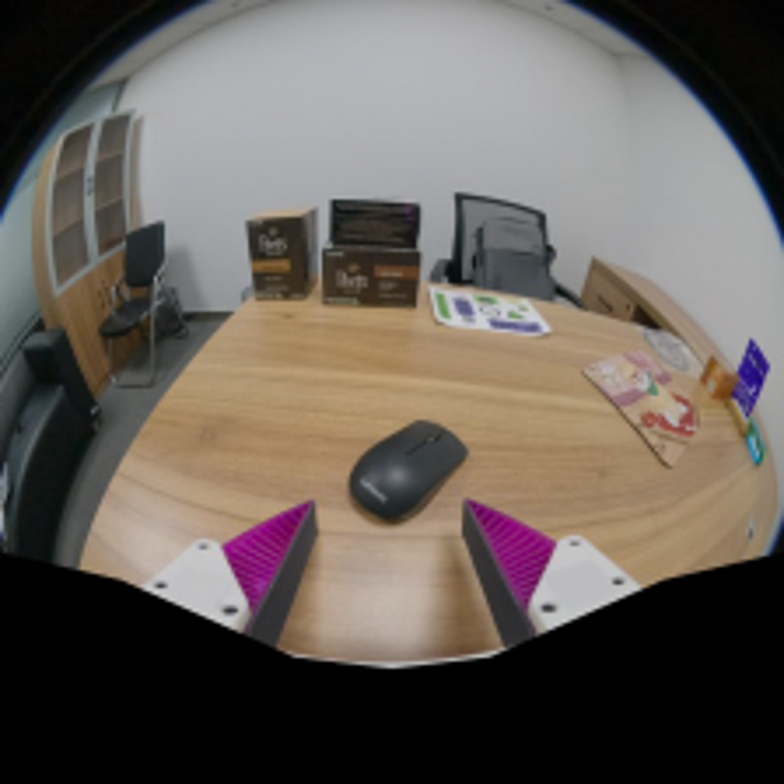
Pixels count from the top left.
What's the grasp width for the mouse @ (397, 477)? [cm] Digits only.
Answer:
6.0
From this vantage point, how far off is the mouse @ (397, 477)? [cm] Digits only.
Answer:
21.5
